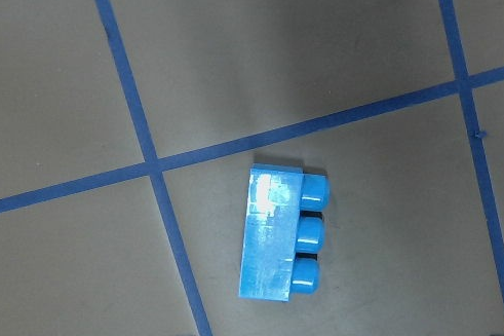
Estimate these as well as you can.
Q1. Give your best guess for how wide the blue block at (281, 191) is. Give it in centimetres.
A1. Roughly 5.7 centimetres

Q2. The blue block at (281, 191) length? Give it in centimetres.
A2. Roughly 9.7 centimetres

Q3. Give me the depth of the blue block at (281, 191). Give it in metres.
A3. Roughly 0.332 metres

